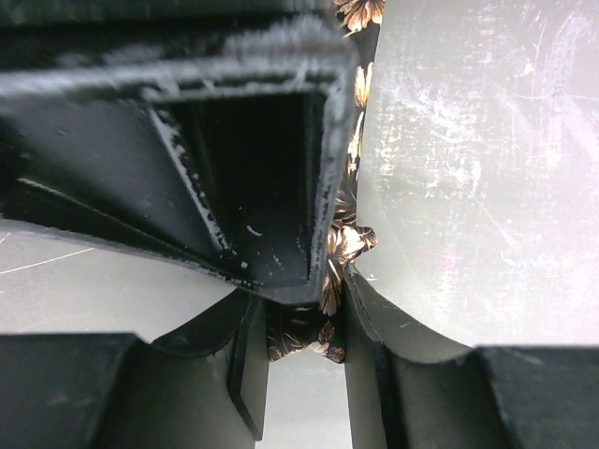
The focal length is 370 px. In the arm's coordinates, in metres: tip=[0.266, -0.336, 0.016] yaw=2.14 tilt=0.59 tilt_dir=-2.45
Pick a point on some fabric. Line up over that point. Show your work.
Fabric: pixel (309, 326)
Where the gripper would land: (306, 272)
Gap right in the image ~ 0.004 m
Gap up in the image ~ -0.011 m
Image right, in the arm's axes = (cos(yaw), sin(yaw)) = (cos(2.14), sin(2.14)) = (-0.539, 0.842)
Image up, in the arm's axes = (-sin(yaw), cos(yaw)) = (-0.842, -0.539)
Move = gap right * image right + gap up * image up = 0.004 * (-0.539, 0.842) + (-0.011) * (-0.842, -0.539) = (0.007, 0.009) m
Goal = tip + move = (0.266, -0.336) + (0.007, 0.009) = (0.273, -0.327) m
Length of the move = sqrt(0.007**2 + 0.009**2) = 0.011 m
Lined up to begin with (within 0.02 m)? 0.011 < 0.02, so yes
